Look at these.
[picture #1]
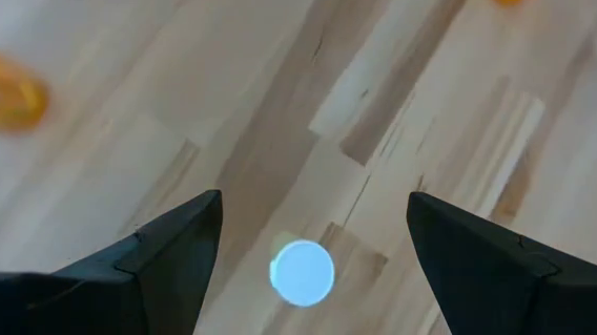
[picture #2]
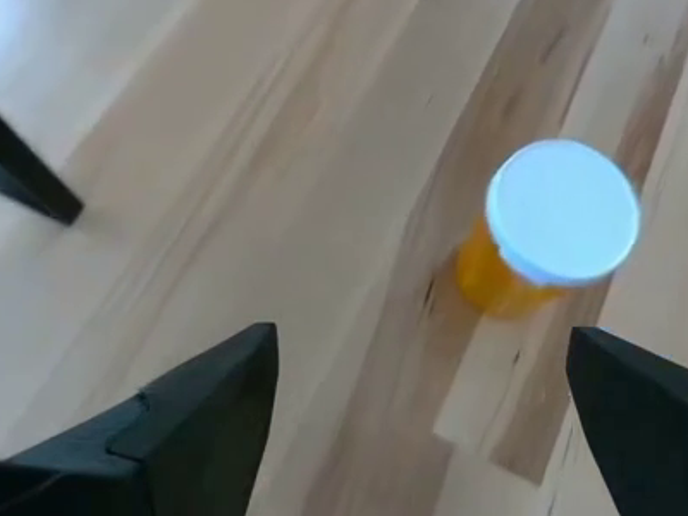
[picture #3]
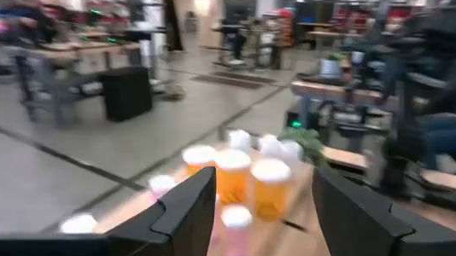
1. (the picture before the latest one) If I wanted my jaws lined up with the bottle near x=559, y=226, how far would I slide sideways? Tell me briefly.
40 millimeters to the right, roughly.
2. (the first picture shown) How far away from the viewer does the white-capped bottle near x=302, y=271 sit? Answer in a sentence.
It's 201 millimeters away.
